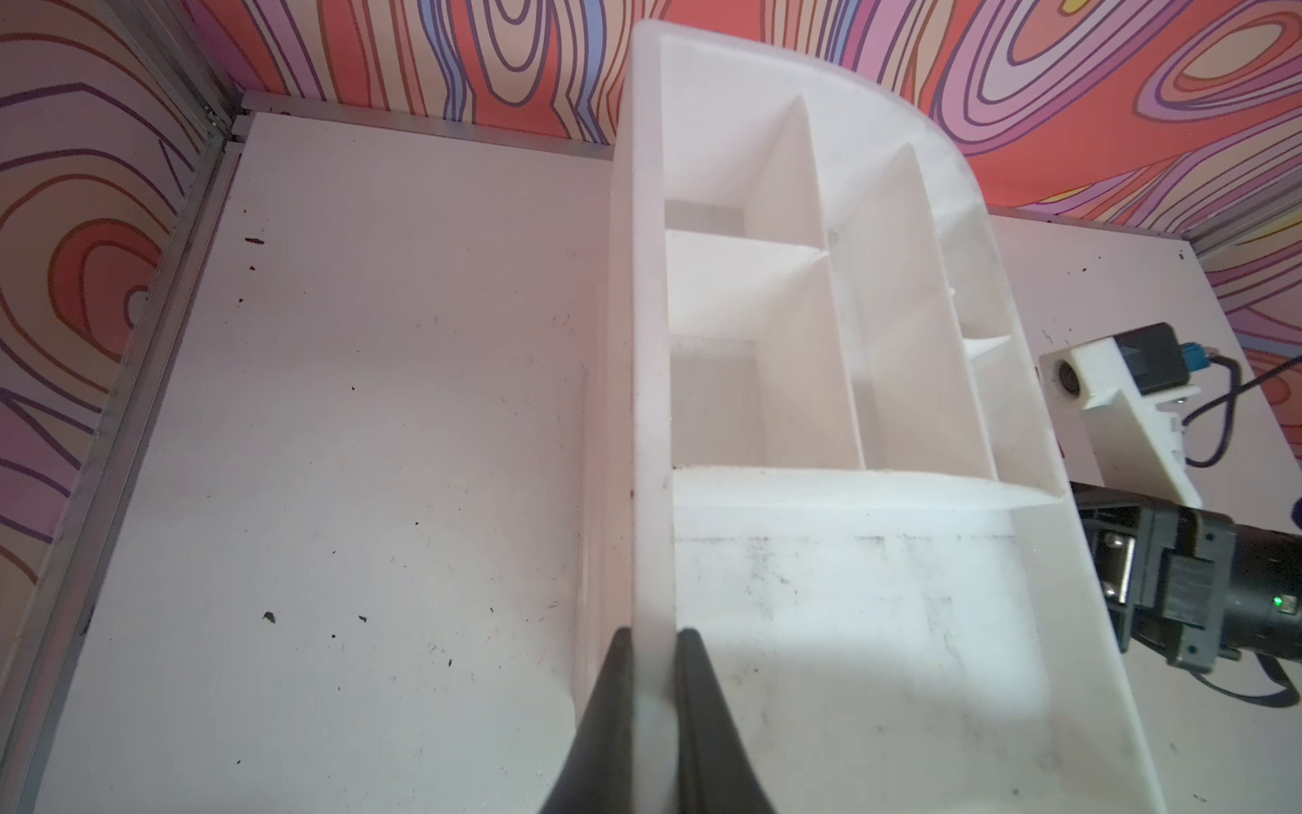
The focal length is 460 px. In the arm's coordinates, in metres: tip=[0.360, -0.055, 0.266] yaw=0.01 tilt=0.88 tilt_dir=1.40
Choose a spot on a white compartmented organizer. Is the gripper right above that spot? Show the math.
White compartmented organizer: pixel (829, 510)
Going straight down, the gripper lands at: (654, 656)
Offset right in the picture: about 0.073 m
Offset up in the picture: about 0.038 m
Picture right, in the arm's axes = (cos(yaw), sin(yaw)) = (cos(0.01), sin(0.01)) = (1.000, 0.010)
Picture up, in the arm's axes = (-sin(yaw), cos(yaw)) = (-0.010, 1.000)
Move = offset right * picture right + offset up * picture up = 0.073 * (1.000, 0.010) + 0.038 * (-0.010, 1.000) = (0.073, 0.039) m
New position = tip + move = (0.360, -0.055) + (0.073, 0.039) = (0.433, -0.016) m
Length of the move = sqrt(0.073^2 + 0.039^2) = 0.083 m
Lined up (within 0.02 m)? 0.083 >= 0.02, so no
